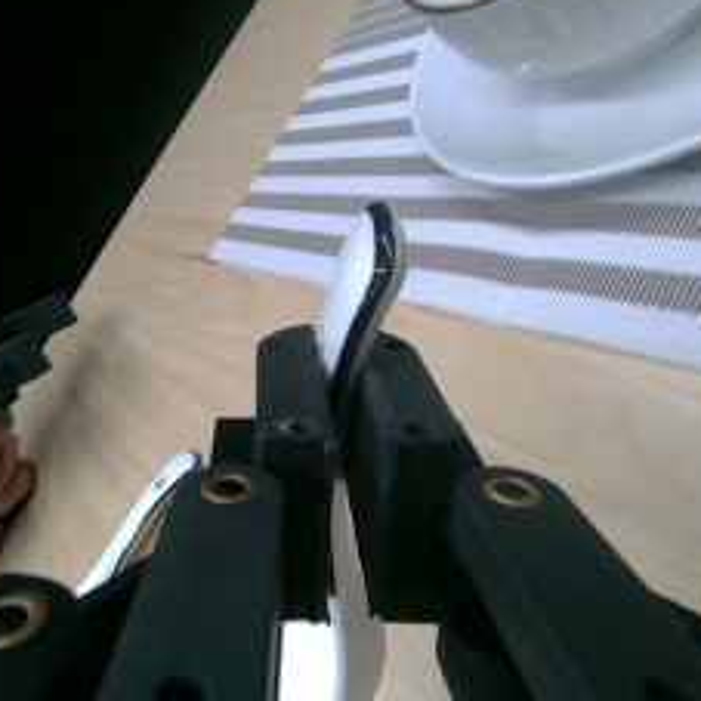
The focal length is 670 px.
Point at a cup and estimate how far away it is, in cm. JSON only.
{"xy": [541, 16], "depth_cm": 18.7}
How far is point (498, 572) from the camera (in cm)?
5.9
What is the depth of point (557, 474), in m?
0.184
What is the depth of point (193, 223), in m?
0.454
